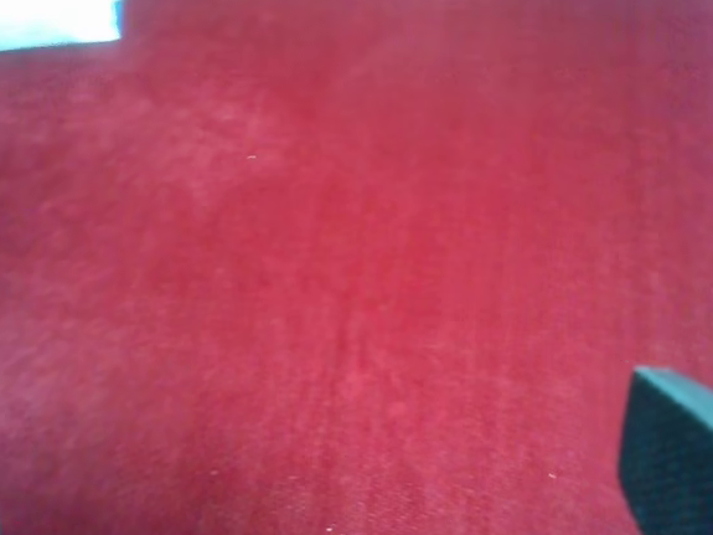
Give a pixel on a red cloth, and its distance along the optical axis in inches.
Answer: [362, 276], 16.8 inches
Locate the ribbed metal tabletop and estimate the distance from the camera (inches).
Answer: No ribbed metal tabletop in view
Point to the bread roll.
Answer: No bread roll visible
